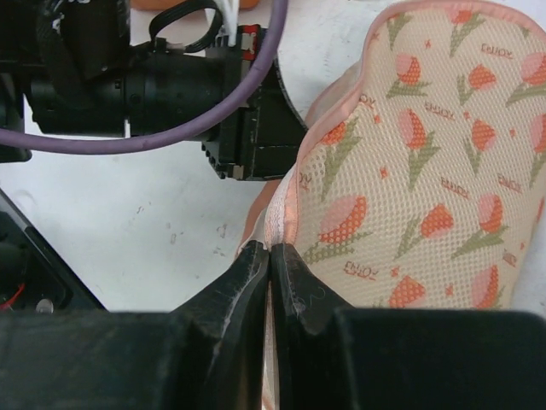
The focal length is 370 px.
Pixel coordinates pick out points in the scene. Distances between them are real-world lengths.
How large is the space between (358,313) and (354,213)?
0.159m

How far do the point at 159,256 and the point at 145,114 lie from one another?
8.53 inches

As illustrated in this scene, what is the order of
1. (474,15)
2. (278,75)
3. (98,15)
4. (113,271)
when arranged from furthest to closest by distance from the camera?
(113,271), (474,15), (278,75), (98,15)

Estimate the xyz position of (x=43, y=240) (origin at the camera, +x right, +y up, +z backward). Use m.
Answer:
(-0.296, -0.046, -0.477)

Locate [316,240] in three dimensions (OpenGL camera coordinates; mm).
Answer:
(22, -18, -184)

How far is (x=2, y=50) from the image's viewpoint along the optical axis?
17.2 centimetres

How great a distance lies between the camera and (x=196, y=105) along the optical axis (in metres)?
0.219

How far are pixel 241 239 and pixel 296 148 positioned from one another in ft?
0.416

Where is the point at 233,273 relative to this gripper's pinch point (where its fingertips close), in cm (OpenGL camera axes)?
(-1.0, -0.1, 4.4)

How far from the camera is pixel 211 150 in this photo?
260mm

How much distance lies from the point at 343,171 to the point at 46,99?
0.163 meters

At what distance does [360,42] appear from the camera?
36.1 cm

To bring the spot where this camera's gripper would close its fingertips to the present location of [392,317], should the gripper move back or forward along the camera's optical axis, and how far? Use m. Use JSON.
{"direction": "back", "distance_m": 0.116}

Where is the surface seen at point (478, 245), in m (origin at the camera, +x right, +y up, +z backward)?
(0.126, -0.025, -0.224)

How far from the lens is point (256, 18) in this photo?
0.422 metres

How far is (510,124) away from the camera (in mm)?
256

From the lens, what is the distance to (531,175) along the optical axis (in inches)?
10.03

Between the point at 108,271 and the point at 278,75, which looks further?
the point at 108,271

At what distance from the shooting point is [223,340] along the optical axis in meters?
0.055

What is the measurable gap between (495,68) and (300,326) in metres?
0.273

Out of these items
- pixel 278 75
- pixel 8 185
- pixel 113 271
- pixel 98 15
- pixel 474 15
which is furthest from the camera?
pixel 8 185

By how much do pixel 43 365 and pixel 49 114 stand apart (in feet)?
0.697

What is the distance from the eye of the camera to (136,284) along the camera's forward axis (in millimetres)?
399

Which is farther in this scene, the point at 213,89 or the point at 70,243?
the point at 70,243

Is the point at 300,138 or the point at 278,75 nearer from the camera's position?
the point at 278,75

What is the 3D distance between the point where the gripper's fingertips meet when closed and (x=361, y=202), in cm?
6.6

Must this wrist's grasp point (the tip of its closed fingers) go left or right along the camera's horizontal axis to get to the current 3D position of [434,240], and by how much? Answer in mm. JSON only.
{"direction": "right", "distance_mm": 94}
